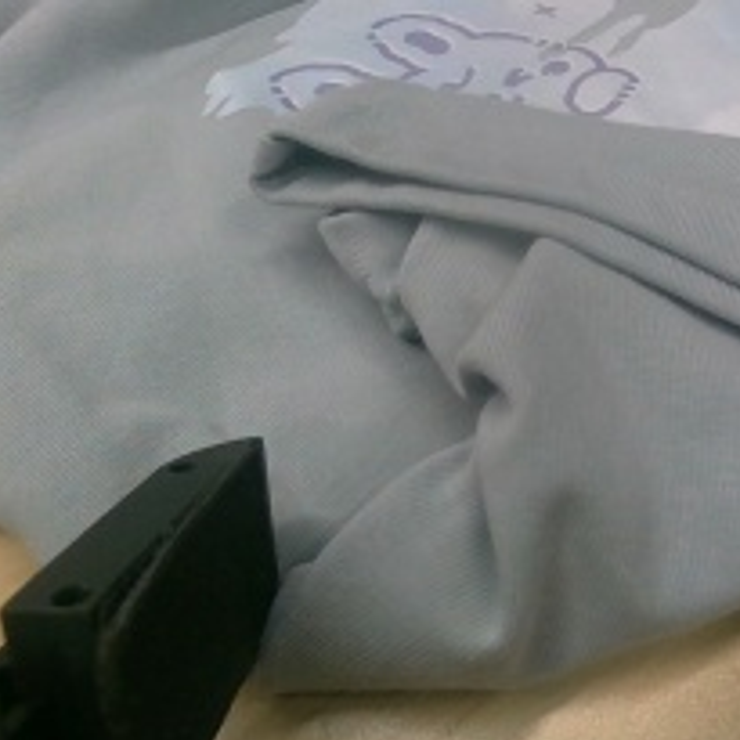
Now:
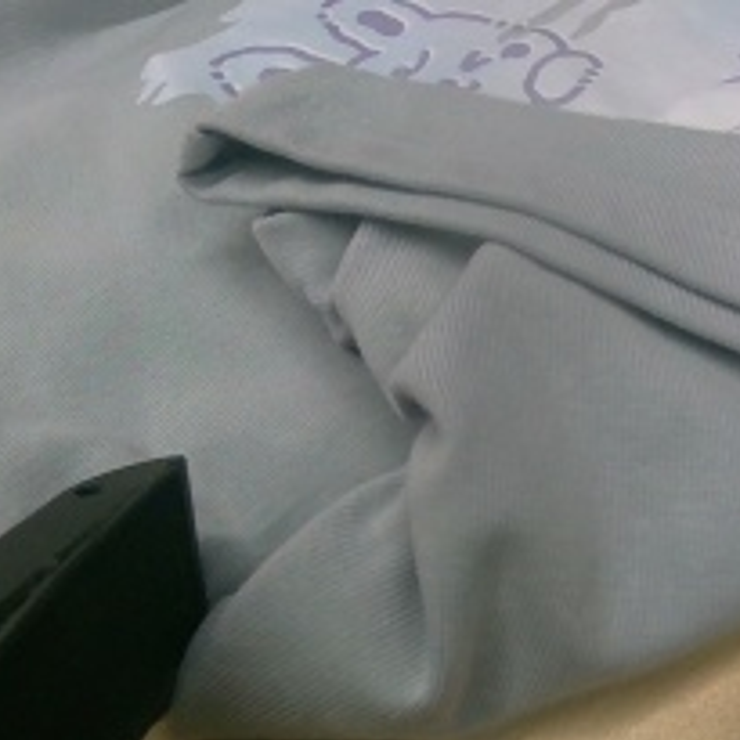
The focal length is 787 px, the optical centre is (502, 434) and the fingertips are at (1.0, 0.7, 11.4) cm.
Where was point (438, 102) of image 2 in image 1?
[490, 112]
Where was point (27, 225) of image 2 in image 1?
[106, 226]
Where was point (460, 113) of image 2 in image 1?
[511, 122]
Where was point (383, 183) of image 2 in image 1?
[443, 185]
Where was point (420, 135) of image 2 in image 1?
[476, 141]
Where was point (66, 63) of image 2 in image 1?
[136, 80]
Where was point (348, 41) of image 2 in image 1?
[397, 59]
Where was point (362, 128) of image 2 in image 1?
[422, 135]
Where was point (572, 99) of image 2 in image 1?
[610, 111]
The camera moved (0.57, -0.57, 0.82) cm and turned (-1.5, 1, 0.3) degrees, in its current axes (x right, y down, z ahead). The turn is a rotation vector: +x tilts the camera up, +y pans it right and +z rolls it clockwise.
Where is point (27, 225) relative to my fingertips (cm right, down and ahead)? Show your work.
In image 1: (106, 226)
Lens distortion: small
Without the rotation = (106, 226) rotated by (1.5, -1, -0.3) degrees = (84, 204)
Parallax in x = 84 - 27 = 57 px
Pixels from centre = 84 - 502 = -418 px
Depth = (focal length * move right - pixels from centre * move ahead) / parallax = (787 * 0.57 - (-418) * 0.82) / 57 = (448.59 - (-342.76)) / 57 = 791.35 / 57 = 13.9 cm
Right of the camera = (x - centre x) * depth / focal length = (27 - 502) * 13.9 / 787 = -8.4 cm
Down from the camera = (y - centre y) * depth / focal length = (225 - 434) * 13.9 / 787 = -3.7 cm
From the fingertips = (right, down, depth) - fingertips = (-8.4, -3.7, 13.9) - (1.0, 0.7, 11.4) = (-9.4, -4.4, 2.5) cm
Between the fingers? no
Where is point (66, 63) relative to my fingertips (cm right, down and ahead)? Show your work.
In image 1: (136, 80)
Lens distortion: small
Without the rotation = (136, 80) rotated by (1.5, -1, -0.3) degrees = (113, 54)
Parallax in x = 113 - 66 = 47 px
Pixels from centre = 113 - 502 = -389 px
Depth = (focal length * move right - pixels from centre * move ahead) / parallax = (787 * 0.57 - (-389) * 0.82) / 47 = (448.59 - (-318.98)) / 47 = 767.57 / 47 = 16.3 cm
Right of the camera = (x - centre x) * depth / focal length = (66 - 502) * 16.3 / 787 = -9.0 cm
Down from the camera = (y - centre y) * depth / focal length = (63 - 434) * 16.3 / 787 = -7.7 cm
From the fingertips = (right, down, depth) - fingertips = (-9.0, -7.7, 16.3) - (1.0, 0.7, 11.4) = (-10.0, -8.4, 4.9) cm
Between the fingers? no
